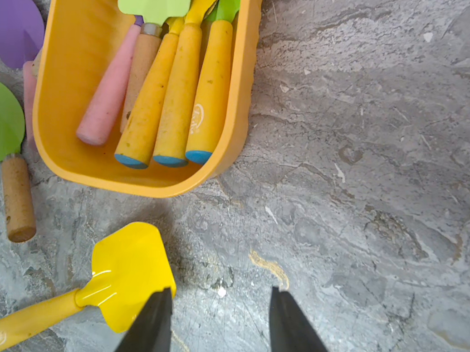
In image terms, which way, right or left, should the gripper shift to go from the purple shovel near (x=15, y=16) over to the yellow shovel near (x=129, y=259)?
Right
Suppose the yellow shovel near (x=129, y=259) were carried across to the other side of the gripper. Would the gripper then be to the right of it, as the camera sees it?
No
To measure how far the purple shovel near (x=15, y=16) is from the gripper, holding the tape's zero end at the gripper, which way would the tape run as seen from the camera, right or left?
Left
